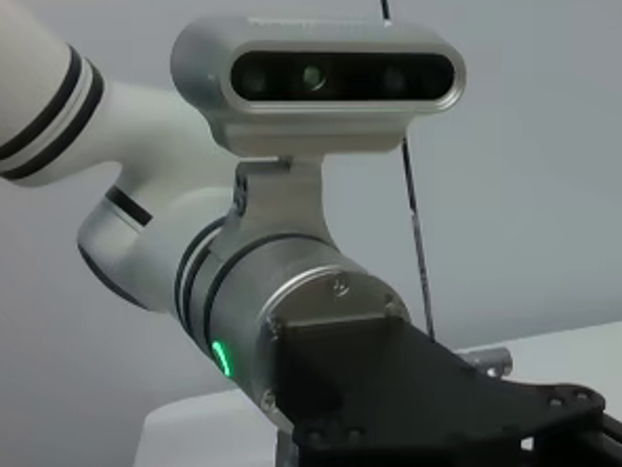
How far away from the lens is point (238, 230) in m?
0.460

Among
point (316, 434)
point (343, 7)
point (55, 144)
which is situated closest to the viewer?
point (316, 434)

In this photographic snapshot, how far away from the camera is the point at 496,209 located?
2.796 feet

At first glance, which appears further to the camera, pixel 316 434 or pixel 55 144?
pixel 55 144

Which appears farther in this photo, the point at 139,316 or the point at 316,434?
the point at 139,316

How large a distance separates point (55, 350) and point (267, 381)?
46.1 cm

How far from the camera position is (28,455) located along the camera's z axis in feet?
2.829

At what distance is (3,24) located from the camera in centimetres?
47.6

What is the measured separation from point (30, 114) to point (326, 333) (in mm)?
148

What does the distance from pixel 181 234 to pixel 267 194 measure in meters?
0.048

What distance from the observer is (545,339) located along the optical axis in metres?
0.830

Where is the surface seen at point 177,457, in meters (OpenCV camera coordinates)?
(-0.073, 0.124, 0.728)

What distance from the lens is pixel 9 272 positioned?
0.839m

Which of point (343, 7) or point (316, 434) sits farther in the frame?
point (343, 7)

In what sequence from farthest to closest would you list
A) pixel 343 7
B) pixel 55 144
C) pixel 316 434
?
pixel 343 7
pixel 55 144
pixel 316 434

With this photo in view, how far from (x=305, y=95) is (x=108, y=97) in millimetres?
116

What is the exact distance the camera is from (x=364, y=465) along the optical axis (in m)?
0.337

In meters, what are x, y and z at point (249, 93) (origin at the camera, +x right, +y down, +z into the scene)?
(-0.020, -0.045, 0.411)

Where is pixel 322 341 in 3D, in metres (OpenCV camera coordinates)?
(0.004, 0.034, 0.409)

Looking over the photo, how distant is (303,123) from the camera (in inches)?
16.49

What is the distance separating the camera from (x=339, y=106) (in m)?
0.417

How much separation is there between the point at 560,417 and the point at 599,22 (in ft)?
1.725

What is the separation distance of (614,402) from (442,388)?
0.350 metres
